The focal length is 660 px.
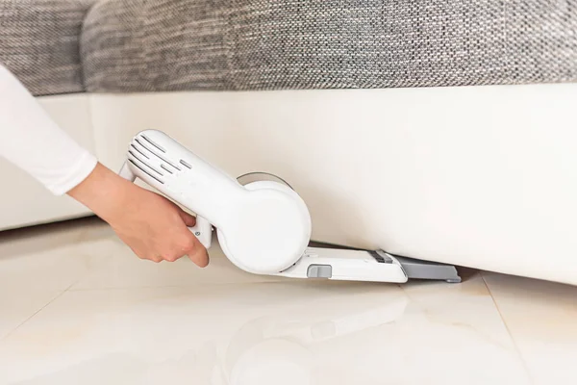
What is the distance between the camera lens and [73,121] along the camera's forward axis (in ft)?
4.45

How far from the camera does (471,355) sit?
72cm

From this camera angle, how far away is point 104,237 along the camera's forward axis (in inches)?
52.9

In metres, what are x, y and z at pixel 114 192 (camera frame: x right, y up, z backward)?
(-0.20, 0.00, -0.77)

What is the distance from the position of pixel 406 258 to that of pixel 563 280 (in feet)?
0.72

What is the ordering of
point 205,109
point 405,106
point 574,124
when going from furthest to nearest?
point 205,109 → point 405,106 → point 574,124

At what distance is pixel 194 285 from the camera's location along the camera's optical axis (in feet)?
3.26

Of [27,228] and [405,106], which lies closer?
[405,106]

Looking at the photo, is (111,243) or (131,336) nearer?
(131,336)

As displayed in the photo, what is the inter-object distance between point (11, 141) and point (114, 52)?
610mm

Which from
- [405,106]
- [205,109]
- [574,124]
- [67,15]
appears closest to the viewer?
[574,124]

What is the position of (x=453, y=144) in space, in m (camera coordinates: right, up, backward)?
(0.21, 0.06, -0.83)

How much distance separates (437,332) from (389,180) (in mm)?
226

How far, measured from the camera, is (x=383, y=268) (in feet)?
2.98

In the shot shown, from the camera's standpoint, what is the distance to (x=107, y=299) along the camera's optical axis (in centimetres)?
95

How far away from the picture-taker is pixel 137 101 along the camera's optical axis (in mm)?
1254

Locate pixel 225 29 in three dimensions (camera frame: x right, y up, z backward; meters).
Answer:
(-0.10, 0.25, -1.01)

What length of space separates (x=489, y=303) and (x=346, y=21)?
0.41m

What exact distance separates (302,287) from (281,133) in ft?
0.78

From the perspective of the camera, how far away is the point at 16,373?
728 mm

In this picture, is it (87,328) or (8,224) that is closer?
(87,328)

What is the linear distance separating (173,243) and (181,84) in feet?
1.30

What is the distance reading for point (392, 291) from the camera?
93 centimetres
